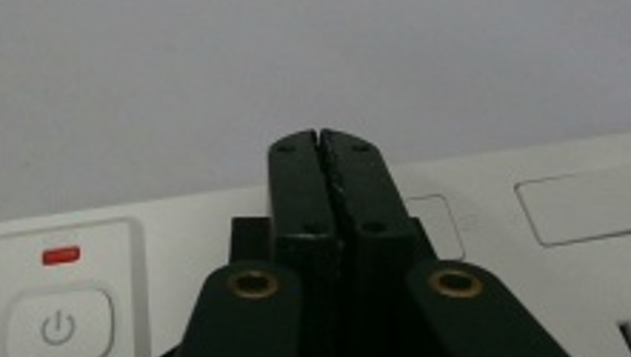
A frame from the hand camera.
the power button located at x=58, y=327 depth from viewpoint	10.3cm.
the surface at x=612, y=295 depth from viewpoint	11.4cm.
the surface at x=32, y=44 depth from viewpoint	17.0cm.
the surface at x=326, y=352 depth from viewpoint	8.0cm.
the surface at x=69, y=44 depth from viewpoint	17.1cm.
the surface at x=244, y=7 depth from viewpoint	18.1cm.
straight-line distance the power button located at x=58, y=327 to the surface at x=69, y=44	9.7cm.
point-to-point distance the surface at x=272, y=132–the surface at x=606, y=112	8.7cm.
